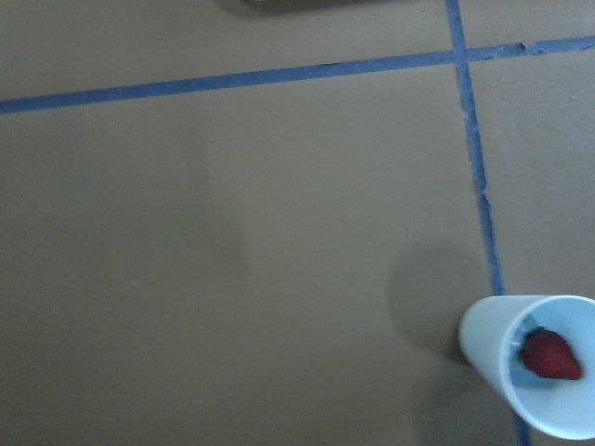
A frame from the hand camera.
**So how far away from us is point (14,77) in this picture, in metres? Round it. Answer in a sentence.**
Point (14,77) appears at a camera distance of 0.31 meters.

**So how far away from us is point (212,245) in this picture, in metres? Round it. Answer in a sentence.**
Point (212,245) appears at a camera distance of 0.31 meters.

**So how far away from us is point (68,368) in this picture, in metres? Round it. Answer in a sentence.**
Point (68,368) appears at a camera distance of 0.30 meters.

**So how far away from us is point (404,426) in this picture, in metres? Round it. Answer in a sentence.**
Point (404,426) appears at a camera distance of 0.31 meters.

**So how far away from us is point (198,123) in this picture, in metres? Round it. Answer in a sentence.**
Point (198,123) appears at a camera distance of 0.31 meters.

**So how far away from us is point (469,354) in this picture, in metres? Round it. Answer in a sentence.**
Point (469,354) appears at a camera distance of 0.29 meters.

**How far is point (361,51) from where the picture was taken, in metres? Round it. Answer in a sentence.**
Point (361,51) is at a depth of 0.32 meters.

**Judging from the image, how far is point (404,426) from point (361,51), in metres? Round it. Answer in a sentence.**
From point (404,426) to point (361,51) it is 0.27 meters.

